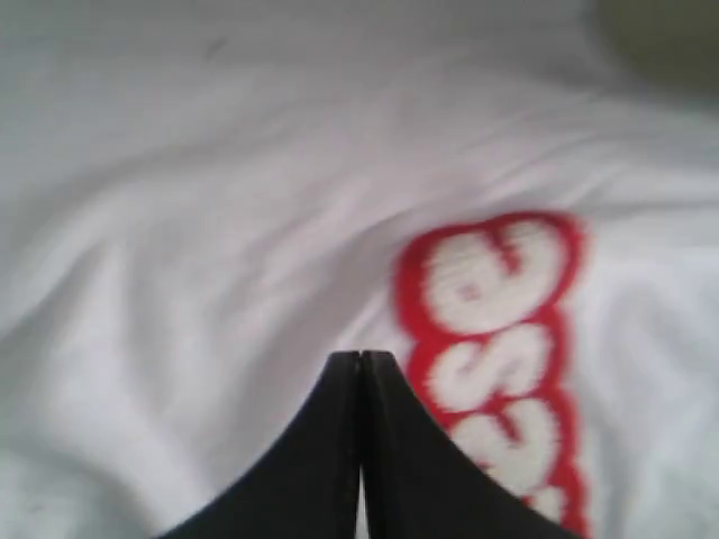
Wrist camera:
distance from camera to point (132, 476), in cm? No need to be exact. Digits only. 19
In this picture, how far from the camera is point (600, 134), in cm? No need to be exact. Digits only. 22
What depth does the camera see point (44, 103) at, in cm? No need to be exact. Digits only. 18
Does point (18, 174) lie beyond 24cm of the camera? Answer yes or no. no
